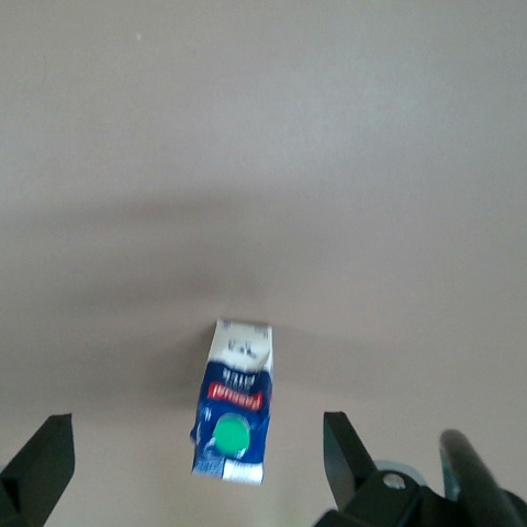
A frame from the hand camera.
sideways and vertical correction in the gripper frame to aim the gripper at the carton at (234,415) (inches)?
It's 0.8 inches to the right and 4.3 inches down.
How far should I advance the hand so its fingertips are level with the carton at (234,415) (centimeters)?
The carton at (234,415) is 22.8 centimeters ahead.
